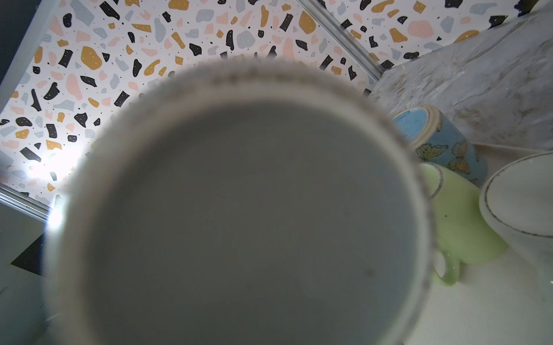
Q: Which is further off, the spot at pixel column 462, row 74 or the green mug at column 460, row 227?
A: The spot at pixel column 462, row 74
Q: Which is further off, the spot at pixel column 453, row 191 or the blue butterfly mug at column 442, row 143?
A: The blue butterfly mug at column 442, row 143
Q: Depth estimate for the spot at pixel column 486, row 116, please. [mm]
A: 300 millimetres
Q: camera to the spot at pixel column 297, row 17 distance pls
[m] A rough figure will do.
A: 0.65 metres
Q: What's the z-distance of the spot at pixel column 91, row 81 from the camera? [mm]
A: 621 millimetres
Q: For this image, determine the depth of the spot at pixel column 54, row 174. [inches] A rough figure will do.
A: 25 inches
